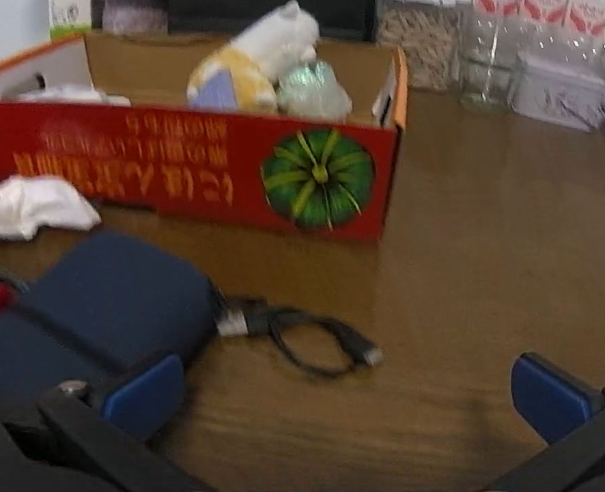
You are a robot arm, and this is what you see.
<question>I'm wondering how far point (x=204, y=117) is from the dark blue case at (x=102, y=310). In centimetres, please.</question>
<answer>11.9 centimetres</answer>
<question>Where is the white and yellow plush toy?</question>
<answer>In the red cardboard box</answer>
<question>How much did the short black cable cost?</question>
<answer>Can't tell from the photo</answer>
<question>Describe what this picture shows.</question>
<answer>A gripper's two blue-padded fingers reach over a brown wooden table holding a dark blue case, a short black cable, a crumpled white item and a red box with a plush toy inside, with clear containers in the background.</answer>
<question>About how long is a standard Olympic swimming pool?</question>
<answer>An Olympic swimming pool is 50 metres long.</answer>
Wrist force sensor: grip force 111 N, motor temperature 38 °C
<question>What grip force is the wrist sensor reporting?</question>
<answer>The reported grip force is 111 N.</answer>
